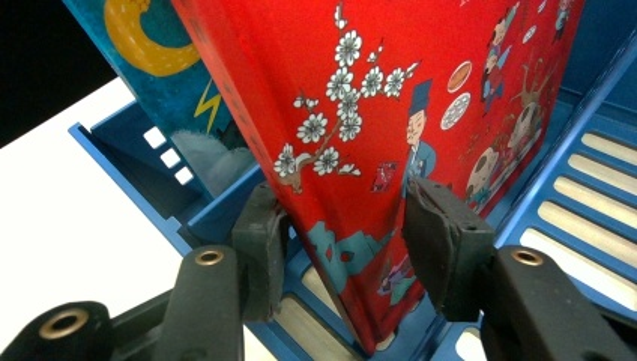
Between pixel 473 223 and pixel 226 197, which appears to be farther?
pixel 226 197

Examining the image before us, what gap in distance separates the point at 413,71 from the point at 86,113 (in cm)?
33.6

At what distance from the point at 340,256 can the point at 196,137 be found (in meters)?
0.108

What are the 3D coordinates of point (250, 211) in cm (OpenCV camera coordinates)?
(-1.6, 0.7, 7.7)

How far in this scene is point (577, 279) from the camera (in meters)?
0.171

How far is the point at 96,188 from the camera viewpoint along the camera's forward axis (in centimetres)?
25.0

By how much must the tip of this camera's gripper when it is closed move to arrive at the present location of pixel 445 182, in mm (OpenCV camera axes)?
(40, -5, 12)

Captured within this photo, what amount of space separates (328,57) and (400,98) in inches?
1.02

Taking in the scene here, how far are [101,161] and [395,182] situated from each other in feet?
0.384

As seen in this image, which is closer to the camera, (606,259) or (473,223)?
(473,223)

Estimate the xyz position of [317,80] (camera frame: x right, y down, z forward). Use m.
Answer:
(0.000, -0.019, 0.063)

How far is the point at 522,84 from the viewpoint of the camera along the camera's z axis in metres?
0.145

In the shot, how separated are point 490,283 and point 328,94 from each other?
0.051m

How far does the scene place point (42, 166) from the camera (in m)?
0.272

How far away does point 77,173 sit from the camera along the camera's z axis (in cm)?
26.2

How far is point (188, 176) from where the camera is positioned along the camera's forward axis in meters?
0.212

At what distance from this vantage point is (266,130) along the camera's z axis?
6.1cm

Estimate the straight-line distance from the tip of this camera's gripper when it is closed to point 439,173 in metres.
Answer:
0.035

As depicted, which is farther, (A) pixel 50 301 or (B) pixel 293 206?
(A) pixel 50 301

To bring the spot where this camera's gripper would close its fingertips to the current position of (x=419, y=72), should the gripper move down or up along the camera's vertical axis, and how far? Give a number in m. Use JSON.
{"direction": "up", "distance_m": 0.033}

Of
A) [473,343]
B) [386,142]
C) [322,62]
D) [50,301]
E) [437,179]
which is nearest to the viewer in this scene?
[322,62]

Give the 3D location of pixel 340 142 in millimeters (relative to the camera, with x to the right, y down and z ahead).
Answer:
(6, -10, 84)

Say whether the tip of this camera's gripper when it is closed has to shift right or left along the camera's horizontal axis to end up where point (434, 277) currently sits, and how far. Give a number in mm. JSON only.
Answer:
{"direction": "right", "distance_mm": 19}

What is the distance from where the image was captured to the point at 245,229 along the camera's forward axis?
69mm

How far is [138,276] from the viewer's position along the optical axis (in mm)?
203

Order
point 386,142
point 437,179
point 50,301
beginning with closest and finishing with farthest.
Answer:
point 386,142 < point 437,179 < point 50,301
